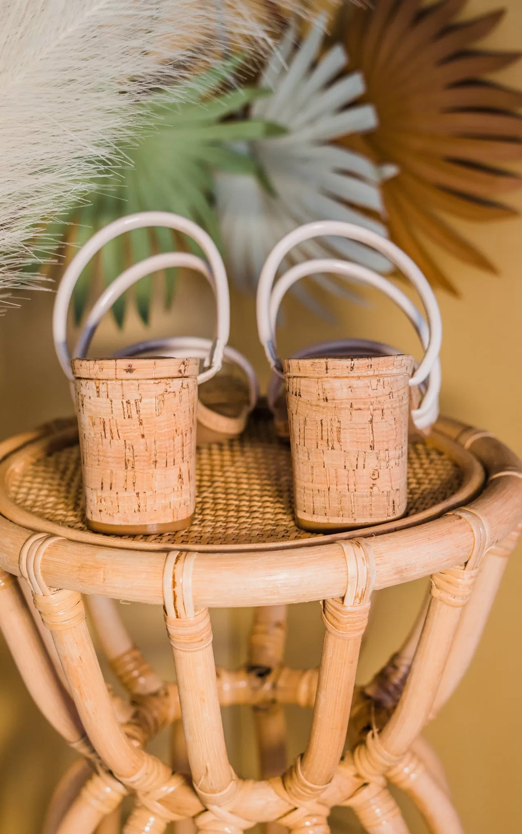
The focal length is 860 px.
Nearer to camera: the green palm leaf at [169, 180], or the curved rattan support at [198, 686]?
Answer: the curved rattan support
Would a 2 in slot accommodate the curved rattan support at [198, 686] widthwise? True or false?
Answer: true
